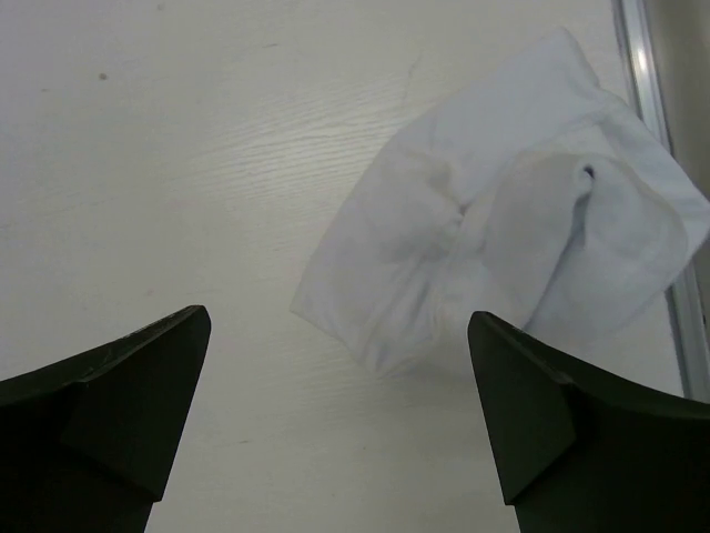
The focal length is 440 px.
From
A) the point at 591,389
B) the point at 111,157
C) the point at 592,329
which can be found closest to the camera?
the point at 591,389

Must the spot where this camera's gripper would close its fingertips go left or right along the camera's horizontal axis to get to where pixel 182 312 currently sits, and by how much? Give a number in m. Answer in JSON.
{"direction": "left", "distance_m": 0.049}

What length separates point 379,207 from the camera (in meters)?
0.332

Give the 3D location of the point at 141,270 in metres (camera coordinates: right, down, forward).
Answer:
(-0.181, -0.002, 0.365)

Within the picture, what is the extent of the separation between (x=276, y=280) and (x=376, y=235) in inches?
3.45

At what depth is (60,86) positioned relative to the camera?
1.179 feet

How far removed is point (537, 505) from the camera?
0.096 metres

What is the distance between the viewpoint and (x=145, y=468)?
0.353 feet

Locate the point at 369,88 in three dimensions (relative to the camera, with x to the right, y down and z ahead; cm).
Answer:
(1.1, -13.9, 32.5)

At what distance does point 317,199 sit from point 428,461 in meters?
0.226

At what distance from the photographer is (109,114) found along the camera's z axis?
356 millimetres

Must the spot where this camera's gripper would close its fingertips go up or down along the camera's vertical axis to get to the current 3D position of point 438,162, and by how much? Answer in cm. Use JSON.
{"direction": "up", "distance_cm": 9.9}

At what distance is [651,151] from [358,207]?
0.664 ft

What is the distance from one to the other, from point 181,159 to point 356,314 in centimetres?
19.0

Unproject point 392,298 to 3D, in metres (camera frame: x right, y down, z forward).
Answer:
(0.028, 0.019, 0.338)

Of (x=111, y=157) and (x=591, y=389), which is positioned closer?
(x=591, y=389)

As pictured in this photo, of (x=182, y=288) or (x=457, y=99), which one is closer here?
(x=457, y=99)

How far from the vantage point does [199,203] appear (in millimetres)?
352

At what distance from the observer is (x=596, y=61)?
0.988 ft

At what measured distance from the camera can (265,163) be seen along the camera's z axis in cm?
34.2

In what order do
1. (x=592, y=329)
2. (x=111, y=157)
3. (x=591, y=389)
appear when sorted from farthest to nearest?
(x=111, y=157), (x=592, y=329), (x=591, y=389)

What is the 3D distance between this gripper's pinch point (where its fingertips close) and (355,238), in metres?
0.193

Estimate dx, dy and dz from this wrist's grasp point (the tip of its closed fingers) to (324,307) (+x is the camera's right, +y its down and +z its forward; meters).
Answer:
(-0.018, 0.010, 0.197)

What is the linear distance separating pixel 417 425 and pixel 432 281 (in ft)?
0.381

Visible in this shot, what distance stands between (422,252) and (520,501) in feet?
0.779

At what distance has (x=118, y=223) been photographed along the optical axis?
36.4 cm

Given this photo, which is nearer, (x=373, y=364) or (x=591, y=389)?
(x=591, y=389)
